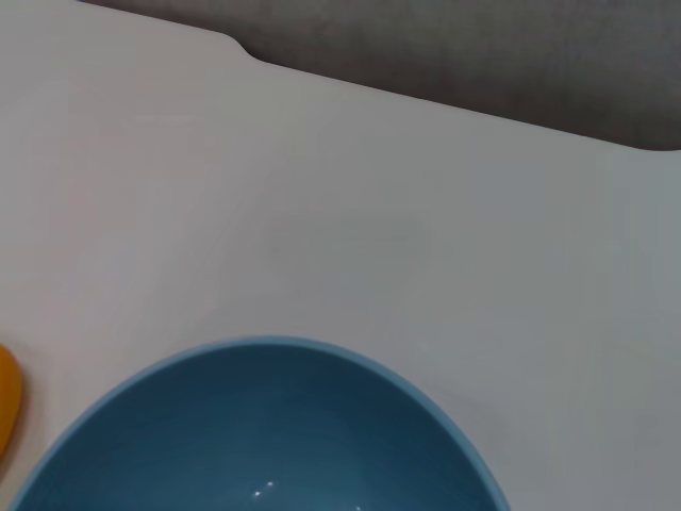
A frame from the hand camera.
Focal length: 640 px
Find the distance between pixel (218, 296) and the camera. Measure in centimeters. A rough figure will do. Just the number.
37
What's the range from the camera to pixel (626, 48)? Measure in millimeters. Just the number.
425
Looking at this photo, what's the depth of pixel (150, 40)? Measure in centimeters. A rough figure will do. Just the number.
52
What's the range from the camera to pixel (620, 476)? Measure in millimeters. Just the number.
295
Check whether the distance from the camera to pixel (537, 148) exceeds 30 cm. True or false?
True
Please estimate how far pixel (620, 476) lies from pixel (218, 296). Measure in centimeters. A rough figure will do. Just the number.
22
